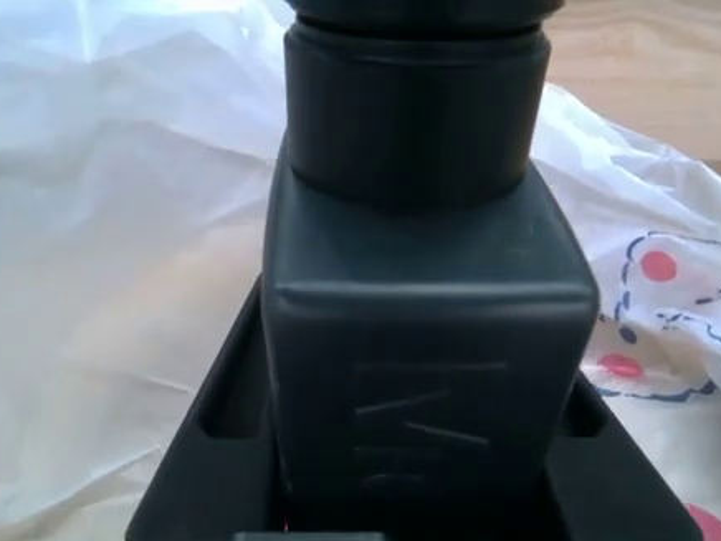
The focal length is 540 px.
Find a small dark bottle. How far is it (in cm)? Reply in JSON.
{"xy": [432, 295], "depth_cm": 5.5}
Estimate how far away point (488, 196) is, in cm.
6.5
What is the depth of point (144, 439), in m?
0.17
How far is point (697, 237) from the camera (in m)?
0.17
